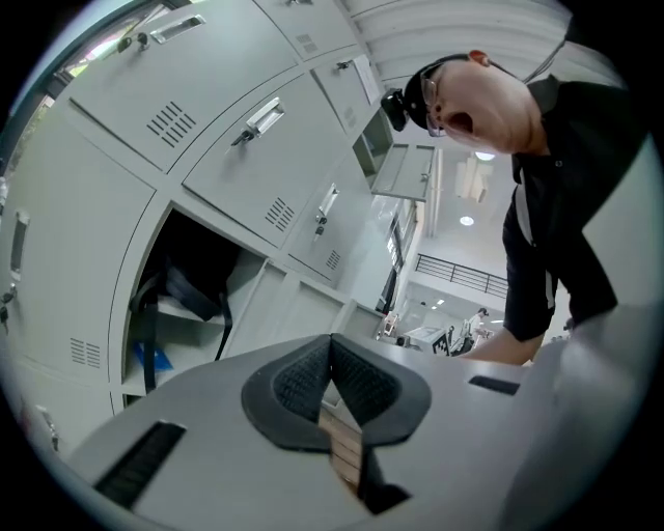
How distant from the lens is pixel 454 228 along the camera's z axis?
4.820 metres

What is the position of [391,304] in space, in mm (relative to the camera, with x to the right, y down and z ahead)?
(996, 685, 2417)

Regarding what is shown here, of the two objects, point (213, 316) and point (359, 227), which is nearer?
point (213, 316)

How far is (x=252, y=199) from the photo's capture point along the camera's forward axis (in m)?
0.299

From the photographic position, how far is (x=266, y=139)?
0.272 meters

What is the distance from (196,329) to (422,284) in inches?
248.38

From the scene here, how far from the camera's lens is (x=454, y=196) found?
3801mm

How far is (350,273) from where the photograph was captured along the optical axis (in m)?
0.686

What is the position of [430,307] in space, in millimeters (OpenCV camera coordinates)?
(3607, 1637, 5020)

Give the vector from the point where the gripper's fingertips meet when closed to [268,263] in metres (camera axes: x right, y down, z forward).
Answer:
(-0.166, -0.050, 0.269)

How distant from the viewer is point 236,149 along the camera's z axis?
23.6 centimetres

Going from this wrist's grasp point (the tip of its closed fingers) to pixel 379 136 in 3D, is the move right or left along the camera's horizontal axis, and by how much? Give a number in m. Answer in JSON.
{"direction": "right", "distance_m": 0.276}

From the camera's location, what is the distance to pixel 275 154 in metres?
0.302

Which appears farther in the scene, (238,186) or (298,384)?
(238,186)

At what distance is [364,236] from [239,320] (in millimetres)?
613

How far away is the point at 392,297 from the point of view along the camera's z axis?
2399 mm

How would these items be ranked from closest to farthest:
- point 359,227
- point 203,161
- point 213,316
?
point 203,161, point 213,316, point 359,227

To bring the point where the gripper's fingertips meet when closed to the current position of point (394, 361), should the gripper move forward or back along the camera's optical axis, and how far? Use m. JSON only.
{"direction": "back", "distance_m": 0.041}

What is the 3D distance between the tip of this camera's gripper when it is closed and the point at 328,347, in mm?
15

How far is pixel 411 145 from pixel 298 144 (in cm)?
77.0

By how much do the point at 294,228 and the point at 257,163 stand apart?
18.6cm

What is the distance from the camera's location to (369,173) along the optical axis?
31.53 inches

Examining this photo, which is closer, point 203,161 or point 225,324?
point 203,161

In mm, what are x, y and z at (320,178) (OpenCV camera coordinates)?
(-32, -249, 431)

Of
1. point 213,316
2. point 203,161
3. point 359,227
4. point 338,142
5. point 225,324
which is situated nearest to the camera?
point 203,161

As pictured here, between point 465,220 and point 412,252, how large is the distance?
2198mm

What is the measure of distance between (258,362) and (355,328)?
552mm
